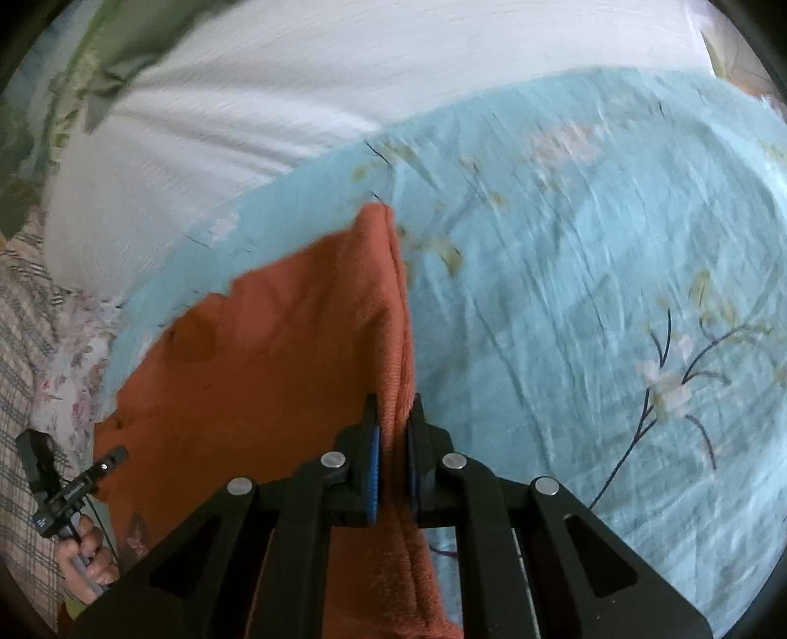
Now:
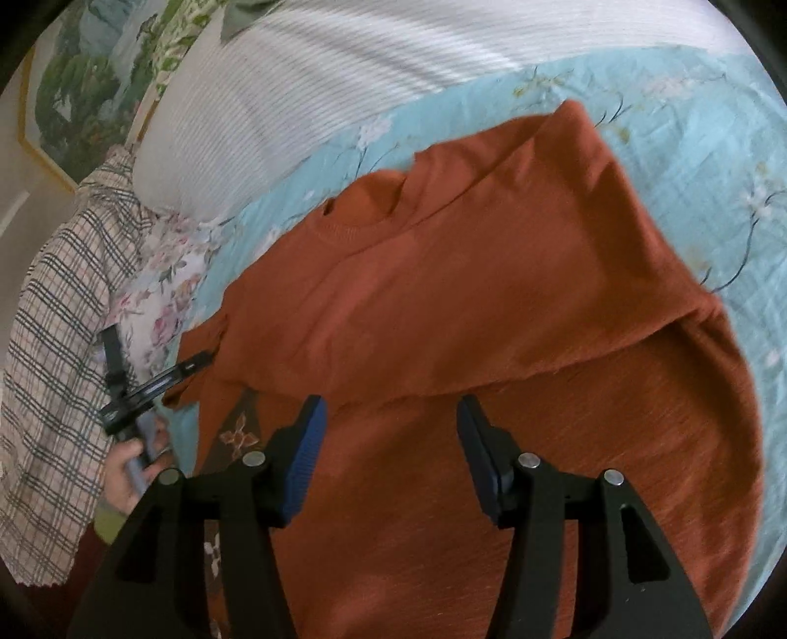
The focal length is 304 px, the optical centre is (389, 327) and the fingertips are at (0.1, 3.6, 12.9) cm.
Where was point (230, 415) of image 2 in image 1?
[128, 525]
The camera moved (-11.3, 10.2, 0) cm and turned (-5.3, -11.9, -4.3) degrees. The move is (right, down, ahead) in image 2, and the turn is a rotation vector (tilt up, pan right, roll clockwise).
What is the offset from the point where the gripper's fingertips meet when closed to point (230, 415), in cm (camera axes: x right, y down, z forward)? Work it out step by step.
Same point in image 1: (128, 525)
Lens distortion: too large to triangulate
Depth ≈ 28.3 cm
Right of the camera ≈ -17.0 cm
Down from the camera ≈ 9.4 cm
Offset = (right, down, depth) - fingertips = (-17.0, 9.4, 28.3) - (0.1, 3.6, 12.9) = (-17.1, 5.8, 15.4) cm
Between the fingers? no
